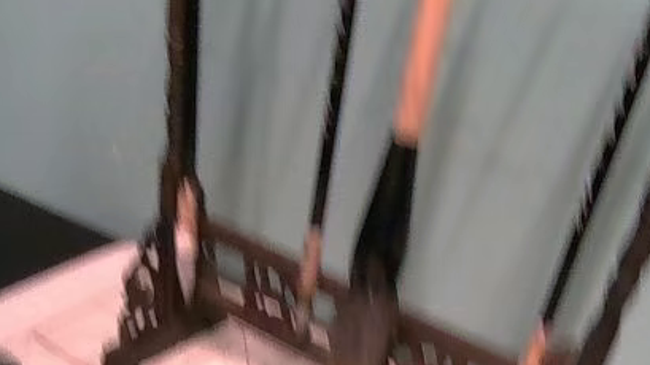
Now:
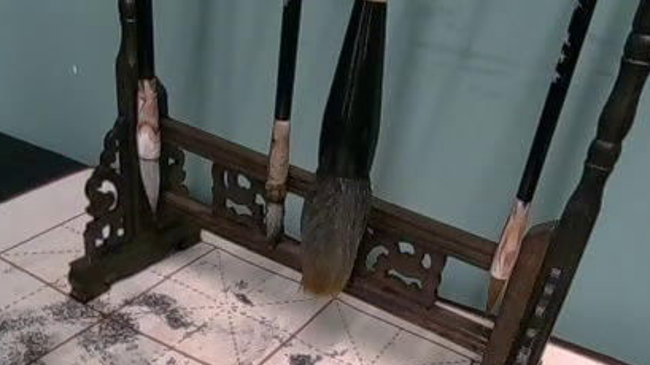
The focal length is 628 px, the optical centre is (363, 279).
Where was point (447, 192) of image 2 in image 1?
[470, 295]
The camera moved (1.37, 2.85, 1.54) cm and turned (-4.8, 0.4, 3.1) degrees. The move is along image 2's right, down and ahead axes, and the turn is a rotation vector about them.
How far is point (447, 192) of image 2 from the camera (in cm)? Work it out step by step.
Same point in image 1: (470, 295)
Lens distortion: small
Without the rotation = (470, 295) rotated by (4.8, -0.4, -3.1) degrees = (465, 237)
Shift in y = 237 − 192 = 45 px
Pixels from centre = 237 − 279 = -42 px
Depth = (focal length × move down − pixels from centre × move ahead) ÷ shift = (628 × 2.85 − (-42) × 1.54) ÷ 45 = (1789.8 − (-64.68)) ÷ 45 = 1854.48 ÷ 45 = 41.2 cm
